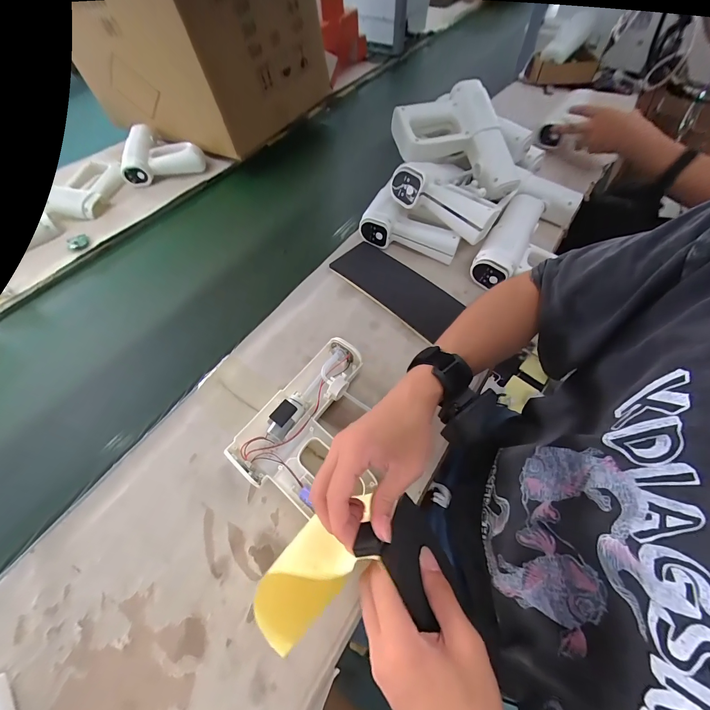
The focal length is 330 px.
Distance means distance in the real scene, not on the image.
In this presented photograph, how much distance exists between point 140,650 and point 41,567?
147mm

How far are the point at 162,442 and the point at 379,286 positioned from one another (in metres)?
0.391

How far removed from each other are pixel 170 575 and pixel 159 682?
87 mm

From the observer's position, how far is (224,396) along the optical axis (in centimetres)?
46.7

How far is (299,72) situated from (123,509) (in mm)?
897

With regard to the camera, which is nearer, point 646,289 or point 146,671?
point 646,289

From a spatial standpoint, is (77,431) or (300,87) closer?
(77,431)

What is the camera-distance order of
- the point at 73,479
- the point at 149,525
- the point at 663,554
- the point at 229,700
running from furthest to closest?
the point at 73,479, the point at 149,525, the point at 229,700, the point at 663,554

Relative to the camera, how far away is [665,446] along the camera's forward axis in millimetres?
214

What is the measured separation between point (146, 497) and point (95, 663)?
15.1cm

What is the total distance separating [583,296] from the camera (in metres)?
0.321

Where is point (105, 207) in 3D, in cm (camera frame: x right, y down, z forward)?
(-53.8, -31.7, 70.2)

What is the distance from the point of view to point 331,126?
3.094ft

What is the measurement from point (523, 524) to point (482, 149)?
656 millimetres

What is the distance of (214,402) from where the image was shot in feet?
1.508

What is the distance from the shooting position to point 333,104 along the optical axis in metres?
0.897

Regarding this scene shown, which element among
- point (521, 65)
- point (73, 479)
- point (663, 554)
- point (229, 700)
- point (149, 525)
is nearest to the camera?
point (663, 554)

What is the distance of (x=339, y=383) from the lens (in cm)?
43.6

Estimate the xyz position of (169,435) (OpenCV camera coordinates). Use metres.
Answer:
(-0.247, 0.107, 0.435)

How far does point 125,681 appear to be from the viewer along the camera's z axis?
31.5 cm

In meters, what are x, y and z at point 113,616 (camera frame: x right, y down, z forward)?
(-0.252, 0.272, 0.340)

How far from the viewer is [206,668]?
320 millimetres

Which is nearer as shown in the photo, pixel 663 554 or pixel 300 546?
pixel 663 554
